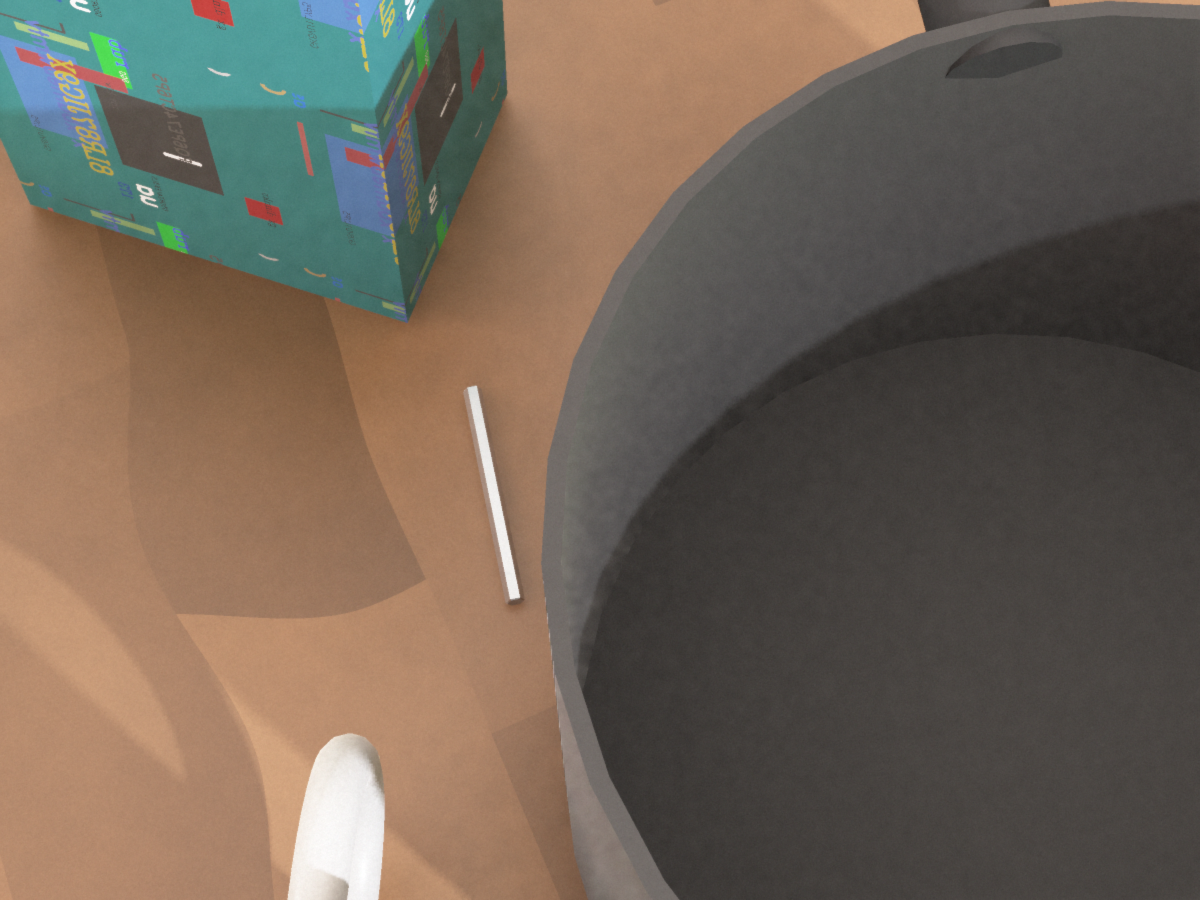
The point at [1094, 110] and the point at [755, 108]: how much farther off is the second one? The distance from the camera to the point at [755, 108] exceeds that to the point at [1094, 110] by 10.3 cm.
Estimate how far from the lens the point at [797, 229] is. Relative to the camera, the point at [797, 229] sits at a depth of 38.7 cm.
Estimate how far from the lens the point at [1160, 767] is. Seen from the camera, the point at [1160, 767] lies at a depth of 41.7 cm.
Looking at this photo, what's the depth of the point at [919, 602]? In camera coordinates, the point at [919, 602] has a depth of 43.1 cm.
